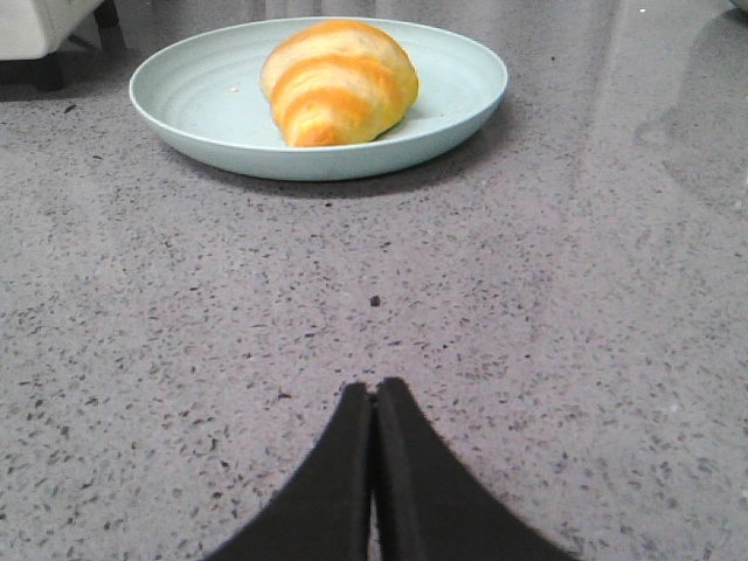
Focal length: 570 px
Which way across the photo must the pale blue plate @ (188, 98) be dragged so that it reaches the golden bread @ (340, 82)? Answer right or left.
right
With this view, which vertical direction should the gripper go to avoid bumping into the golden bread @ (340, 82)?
down
